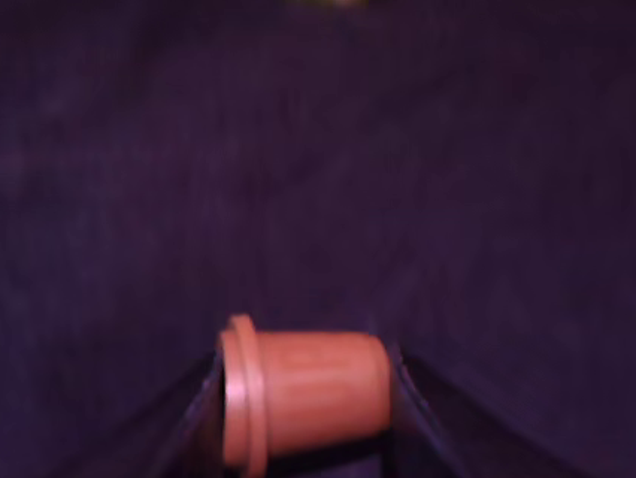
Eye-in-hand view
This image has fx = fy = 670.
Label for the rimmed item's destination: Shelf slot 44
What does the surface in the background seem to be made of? It looks like some kind of woven fabric.
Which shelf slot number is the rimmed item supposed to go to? It should go to shelf slot 44.
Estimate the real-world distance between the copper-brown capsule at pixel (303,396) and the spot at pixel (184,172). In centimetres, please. 10.9 cm
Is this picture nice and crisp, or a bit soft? It's rather soft and blurry, with dim lighting overall.
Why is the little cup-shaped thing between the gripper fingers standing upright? It isn't upright; it's lying on its side.
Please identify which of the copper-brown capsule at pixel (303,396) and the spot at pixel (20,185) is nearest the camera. the copper-brown capsule
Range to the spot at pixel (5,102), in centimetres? 23.7 cm
